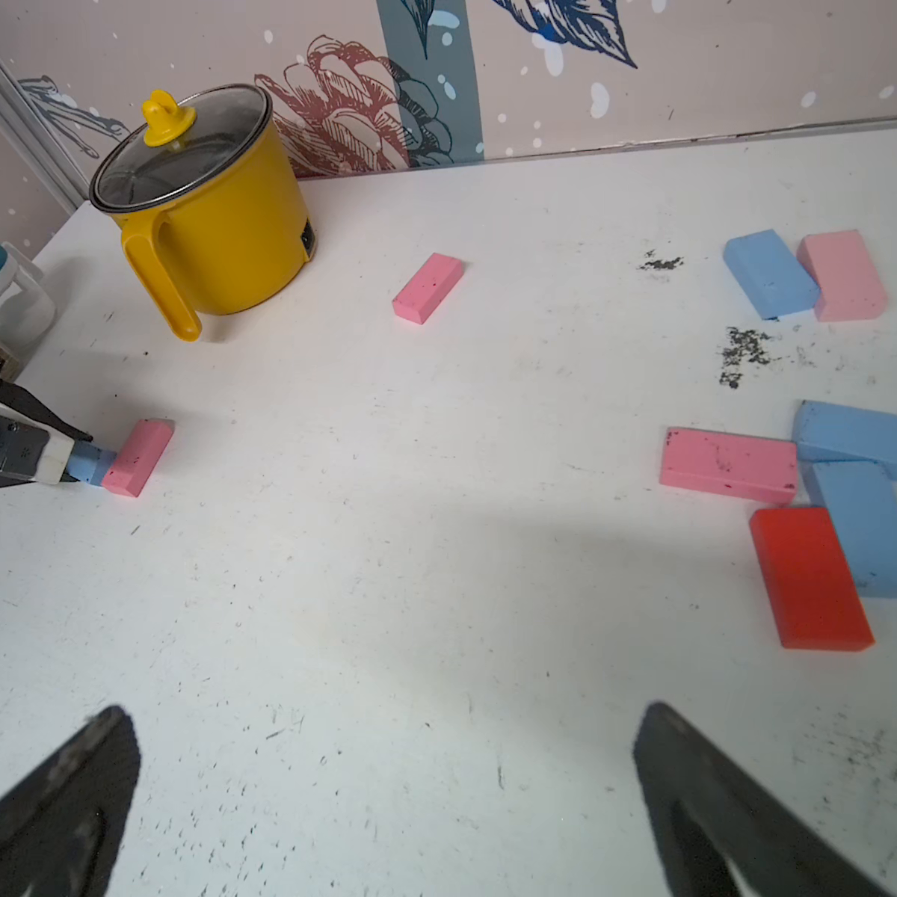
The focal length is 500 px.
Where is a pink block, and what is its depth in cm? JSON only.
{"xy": [711, 462], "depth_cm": 27.2}
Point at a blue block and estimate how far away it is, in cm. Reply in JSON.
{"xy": [850, 487], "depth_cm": 24.7}
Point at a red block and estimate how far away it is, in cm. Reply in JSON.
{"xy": [820, 618], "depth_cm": 22.5}
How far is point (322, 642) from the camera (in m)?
0.296
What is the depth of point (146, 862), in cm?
26.1
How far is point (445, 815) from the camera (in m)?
0.236
